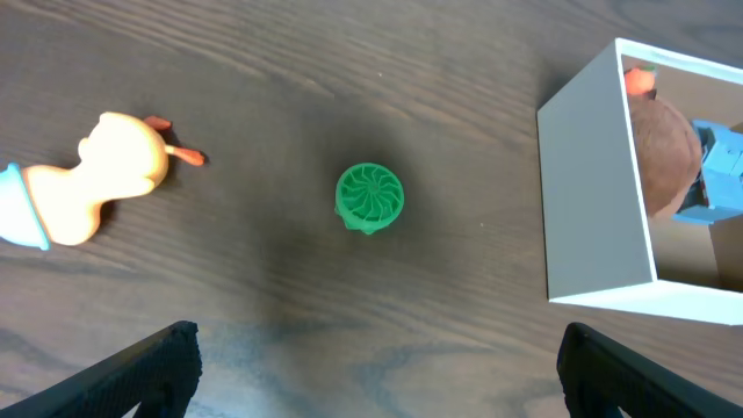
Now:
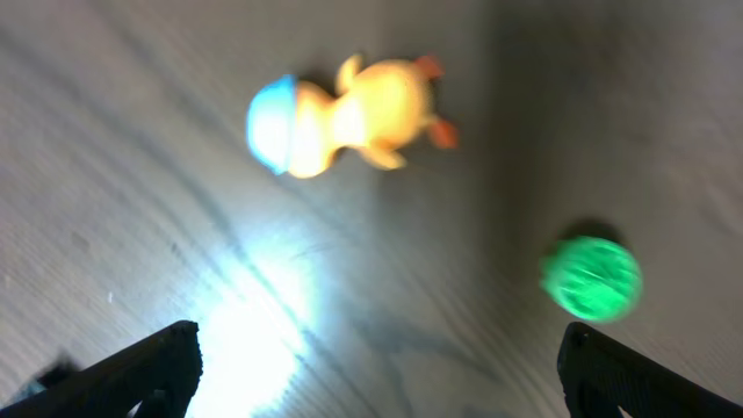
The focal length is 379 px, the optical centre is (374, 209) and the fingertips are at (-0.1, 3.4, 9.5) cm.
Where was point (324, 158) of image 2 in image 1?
[91, 218]
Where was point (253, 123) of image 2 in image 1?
out of view
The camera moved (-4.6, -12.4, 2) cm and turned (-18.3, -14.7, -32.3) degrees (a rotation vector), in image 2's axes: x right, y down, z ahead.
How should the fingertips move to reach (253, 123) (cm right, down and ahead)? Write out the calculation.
Match in image 1: out of view, so can't triangulate
Estimated depth ≈ 21.1 cm
Right of the camera = (x − centre x) × depth ÷ focal length = (253 − 374) × 21.1 ÷ 379 = -6.7 cm
Down from the camera = (y − centre y) × depth ÷ focal length = (123 − 209) × 21.1 ÷ 379 = -4.8 cm
Offset = (right, down, depth) − fingertips = (-6.7, -4.8, 21.1) − (-0.1, 3.4, 9.5) = (-6.6, -8.2, 11.6) cm
Would closing now pinch that exact spot? no
